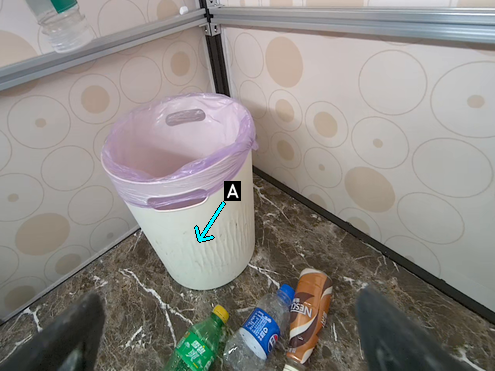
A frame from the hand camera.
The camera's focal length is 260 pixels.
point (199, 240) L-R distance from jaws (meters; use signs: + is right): -0.046
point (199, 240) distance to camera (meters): 0.443
